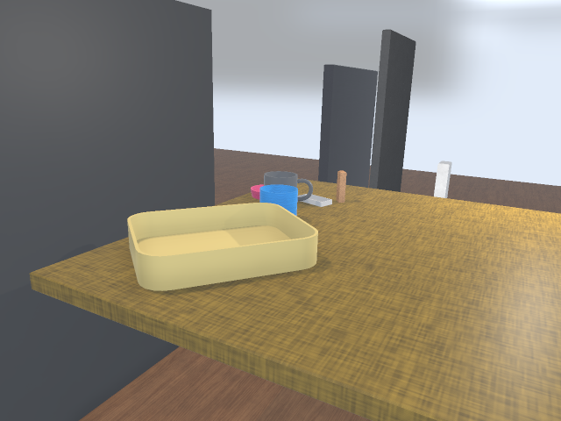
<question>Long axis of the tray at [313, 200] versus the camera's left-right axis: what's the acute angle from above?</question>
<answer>46°.</answer>
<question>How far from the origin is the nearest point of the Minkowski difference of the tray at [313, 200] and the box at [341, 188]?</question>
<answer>2.3 cm.</answer>
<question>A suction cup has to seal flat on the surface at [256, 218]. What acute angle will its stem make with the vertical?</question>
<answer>90°.</answer>
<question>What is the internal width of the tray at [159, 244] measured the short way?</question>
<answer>21.8 cm.</answer>
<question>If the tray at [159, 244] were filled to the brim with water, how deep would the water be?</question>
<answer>4.7 cm.</answer>
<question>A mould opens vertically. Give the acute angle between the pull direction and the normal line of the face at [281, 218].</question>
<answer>90°.</answer>
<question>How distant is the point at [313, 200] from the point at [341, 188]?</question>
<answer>8.0 cm.</answer>
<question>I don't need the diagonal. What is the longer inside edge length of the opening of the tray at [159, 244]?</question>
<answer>27.9 cm.</answer>
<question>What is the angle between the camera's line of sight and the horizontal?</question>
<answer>16°.</answer>
